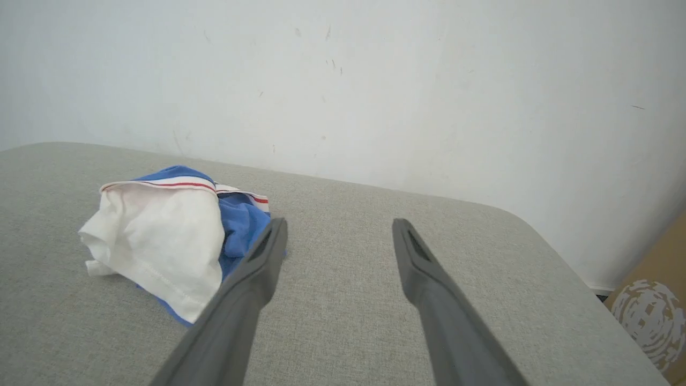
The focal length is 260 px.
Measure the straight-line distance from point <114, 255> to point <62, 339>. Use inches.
Around 3.2 in.
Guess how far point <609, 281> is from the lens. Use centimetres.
It's 75.9 cm away.
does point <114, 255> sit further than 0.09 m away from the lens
yes
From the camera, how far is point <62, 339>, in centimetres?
Depth: 20.3 cm.
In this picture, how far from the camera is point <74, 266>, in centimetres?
The depth is 25.4 cm.
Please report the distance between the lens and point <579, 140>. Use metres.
0.586 m or so.
